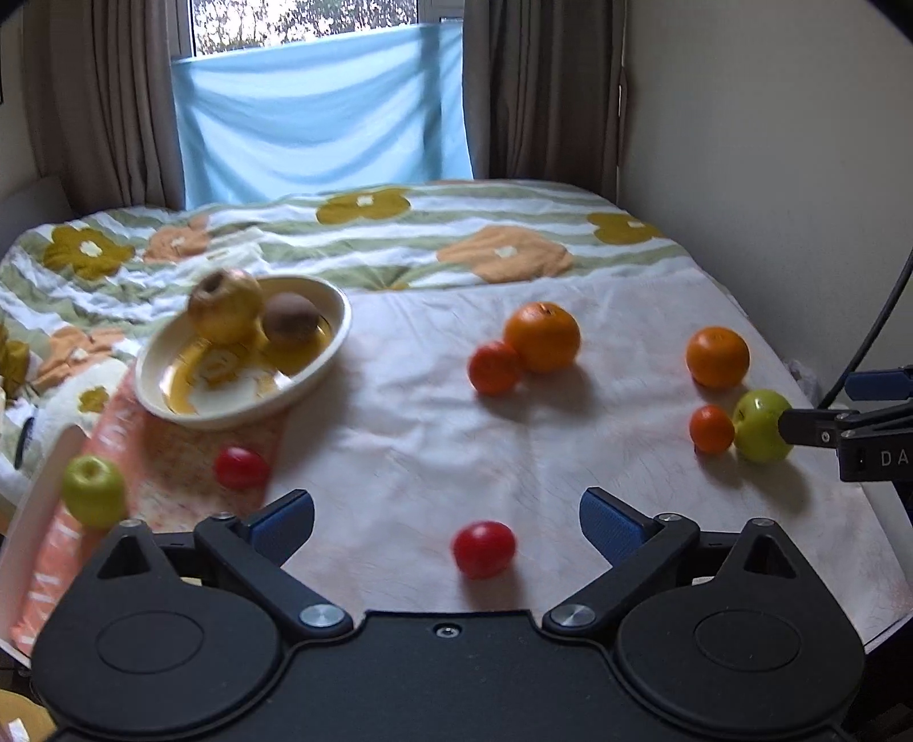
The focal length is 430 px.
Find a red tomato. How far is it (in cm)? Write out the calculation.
Position in the image: (484, 549)
Edges: (455, 564), (514, 534)
Size in pixels = √((514 - 455)² + (564 - 534)²) = 66 px
Actual size ≈ 3.4 cm
Distance = focal length · actual size / size in pixels = 430 · 3.4 / 66 = 22.2 cm
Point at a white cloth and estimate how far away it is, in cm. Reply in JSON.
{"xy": [411, 433], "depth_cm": 28.8}
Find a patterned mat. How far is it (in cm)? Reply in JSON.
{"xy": [170, 456], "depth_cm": 27.1}
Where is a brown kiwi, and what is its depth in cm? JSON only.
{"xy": [289, 323], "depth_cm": 32.9}
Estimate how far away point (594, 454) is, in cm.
27.2
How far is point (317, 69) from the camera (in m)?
1.14
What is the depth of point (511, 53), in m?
1.08
